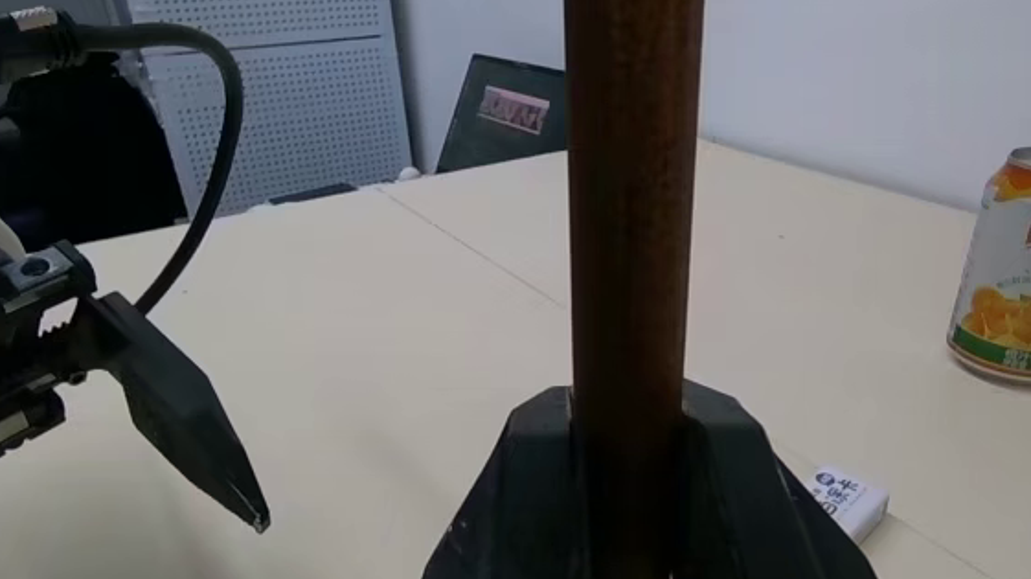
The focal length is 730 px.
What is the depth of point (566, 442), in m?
0.079
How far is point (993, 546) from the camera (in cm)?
27.9
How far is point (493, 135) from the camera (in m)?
1.199
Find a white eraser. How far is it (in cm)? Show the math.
Position in the image: (857, 506)
Edge pixels: (821, 467), (876, 523)
Span in the image = √((876 − 821)² + (523 − 467)²) = 78 px
True span ≈ 3.0 cm
Depth = focal length × true span ÷ span in the image = 730 × 3.0 ÷ 78 = 28.1 cm
